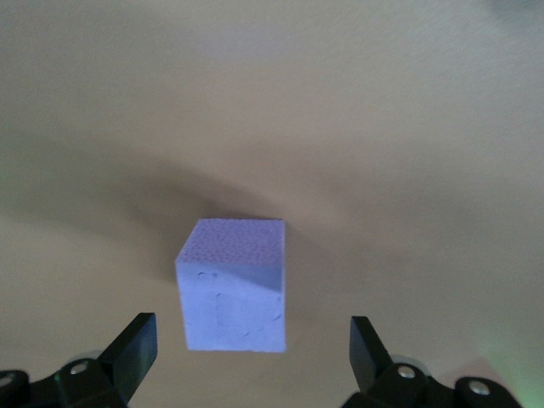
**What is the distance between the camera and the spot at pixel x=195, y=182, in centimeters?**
21.4 cm

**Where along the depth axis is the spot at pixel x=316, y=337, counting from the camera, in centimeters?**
28.4 cm

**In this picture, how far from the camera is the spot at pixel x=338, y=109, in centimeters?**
19.1 cm

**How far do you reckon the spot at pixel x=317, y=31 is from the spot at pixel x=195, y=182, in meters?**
0.115 m

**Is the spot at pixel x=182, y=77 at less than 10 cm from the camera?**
no

